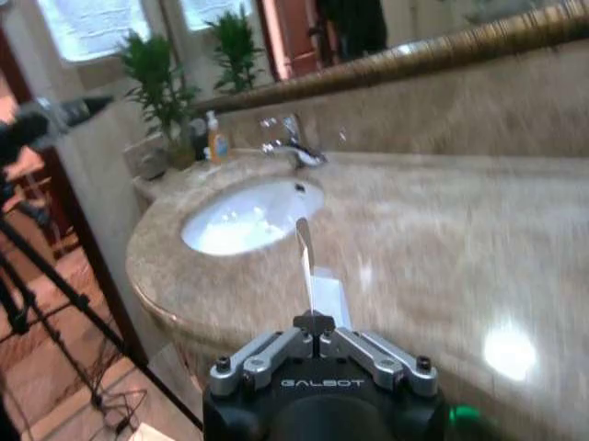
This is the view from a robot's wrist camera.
The distance from the surface at <457, 325> to the surface at <385, 322> is 7.4 cm.
The distance from the surface at <259, 393> to the surface at <449, 331> is 25.7 cm.
The distance from the surface at <441, 341> to the surface at <441, 338> is 0.2 cm.
